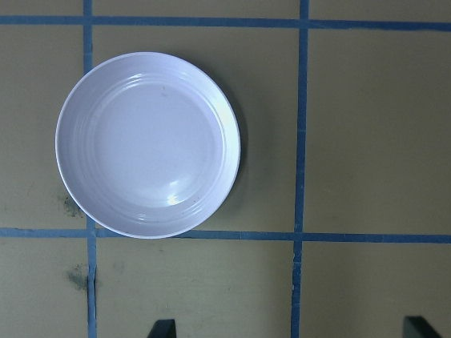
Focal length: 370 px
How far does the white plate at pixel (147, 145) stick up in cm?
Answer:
2.6 cm
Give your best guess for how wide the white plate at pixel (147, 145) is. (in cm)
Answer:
19.7 cm
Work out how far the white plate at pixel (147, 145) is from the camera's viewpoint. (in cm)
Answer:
42.0 cm
